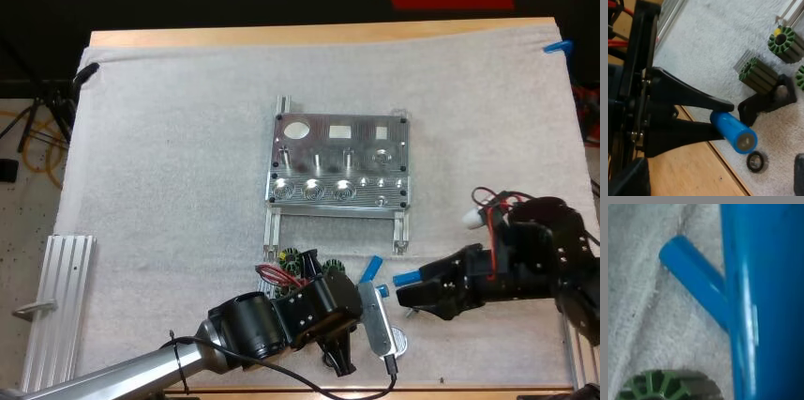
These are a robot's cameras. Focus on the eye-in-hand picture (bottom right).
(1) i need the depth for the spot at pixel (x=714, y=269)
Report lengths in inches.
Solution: Looks like 11.1 inches.
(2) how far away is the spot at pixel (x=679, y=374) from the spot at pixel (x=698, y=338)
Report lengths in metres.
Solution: About 0.036 metres, straight-line.
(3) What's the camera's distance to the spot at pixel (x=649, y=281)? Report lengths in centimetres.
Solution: Depth: 30.3 centimetres.
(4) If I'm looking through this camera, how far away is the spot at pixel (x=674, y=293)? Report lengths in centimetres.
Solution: It's about 29.7 centimetres away.
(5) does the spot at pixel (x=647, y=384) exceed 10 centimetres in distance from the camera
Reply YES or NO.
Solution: YES
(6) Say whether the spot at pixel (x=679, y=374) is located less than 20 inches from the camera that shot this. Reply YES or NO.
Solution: YES
